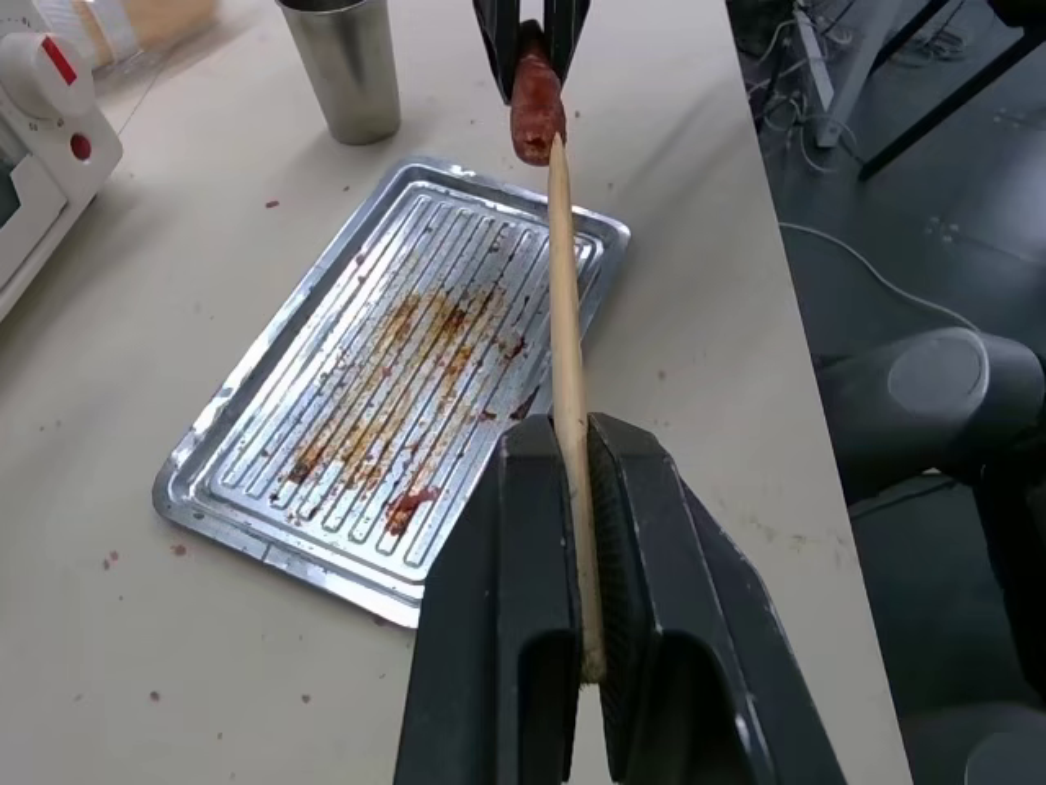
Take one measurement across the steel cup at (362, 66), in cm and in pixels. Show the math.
Actual size: about 4.7 cm
Edges: (308, 74), (393, 63)
Apparent size = sqrt((393 - 308)^2 + (74 - 63)^2) = 86 px
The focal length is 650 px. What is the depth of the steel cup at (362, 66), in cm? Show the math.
Distance = focal length * actual size / apparent size = 650 * 4.7 / 86 = 35.5 cm
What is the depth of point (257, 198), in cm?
36.1
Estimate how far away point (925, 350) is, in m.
0.409
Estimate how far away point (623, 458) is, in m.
0.078
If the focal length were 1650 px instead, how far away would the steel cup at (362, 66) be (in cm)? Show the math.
Distance = focal length * actual size / apparent size = 1650 * 4.7 / 86 = 90.2 cm
